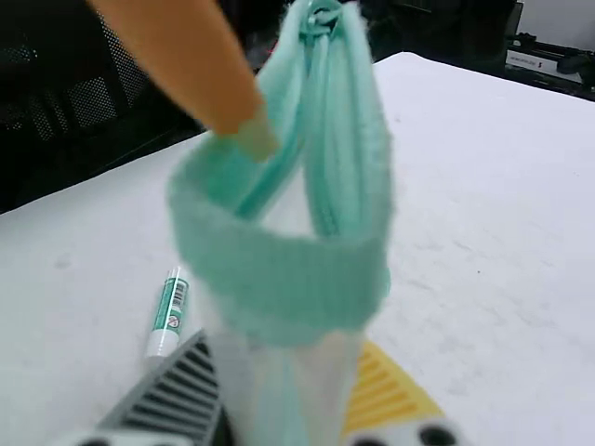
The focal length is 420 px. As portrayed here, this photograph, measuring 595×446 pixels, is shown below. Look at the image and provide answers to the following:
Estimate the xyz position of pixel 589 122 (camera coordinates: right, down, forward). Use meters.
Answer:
(0.359, -0.123, 0.517)

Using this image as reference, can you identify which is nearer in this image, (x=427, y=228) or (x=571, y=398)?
(x=571, y=398)

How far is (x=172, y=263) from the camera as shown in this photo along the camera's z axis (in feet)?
1.22

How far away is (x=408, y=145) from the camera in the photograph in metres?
0.50

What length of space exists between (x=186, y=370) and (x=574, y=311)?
0.963 feet

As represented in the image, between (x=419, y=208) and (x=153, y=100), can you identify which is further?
(x=153, y=100)

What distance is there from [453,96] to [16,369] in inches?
23.16

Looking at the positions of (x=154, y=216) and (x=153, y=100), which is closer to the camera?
(x=154, y=216)

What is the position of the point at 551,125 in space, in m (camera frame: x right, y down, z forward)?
(0.310, -0.118, 0.515)

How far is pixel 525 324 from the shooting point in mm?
300

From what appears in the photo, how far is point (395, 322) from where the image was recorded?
30.8 centimetres

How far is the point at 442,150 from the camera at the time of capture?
1.604 feet

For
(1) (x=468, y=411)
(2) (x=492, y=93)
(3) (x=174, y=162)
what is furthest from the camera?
(2) (x=492, y=93)

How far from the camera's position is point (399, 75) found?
670 millimetres

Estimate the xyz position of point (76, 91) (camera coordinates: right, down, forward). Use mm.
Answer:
(-272, -161, 518)

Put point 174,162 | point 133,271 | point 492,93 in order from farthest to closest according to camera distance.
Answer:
point 492,93 > point 174,162 > point 133,271

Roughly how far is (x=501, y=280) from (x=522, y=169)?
172 mm

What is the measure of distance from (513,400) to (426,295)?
0.09 metres

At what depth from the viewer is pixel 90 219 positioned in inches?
16.66

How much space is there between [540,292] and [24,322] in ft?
1.31

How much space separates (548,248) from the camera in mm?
357

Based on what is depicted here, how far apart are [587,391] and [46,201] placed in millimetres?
501

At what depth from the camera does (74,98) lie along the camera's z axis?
1.711 ft
